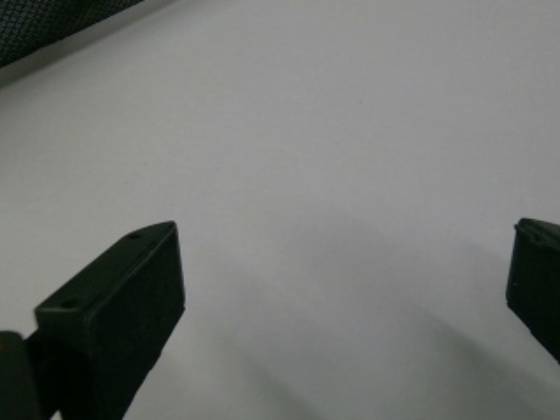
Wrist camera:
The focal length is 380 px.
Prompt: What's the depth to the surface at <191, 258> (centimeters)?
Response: 15.3 cm

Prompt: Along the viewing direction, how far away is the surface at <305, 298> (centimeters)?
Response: 13.4 cm

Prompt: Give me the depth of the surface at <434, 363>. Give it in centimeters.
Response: 11.3 cm

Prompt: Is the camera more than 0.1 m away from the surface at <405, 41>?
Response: yes

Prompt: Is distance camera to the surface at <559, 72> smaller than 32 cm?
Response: yes

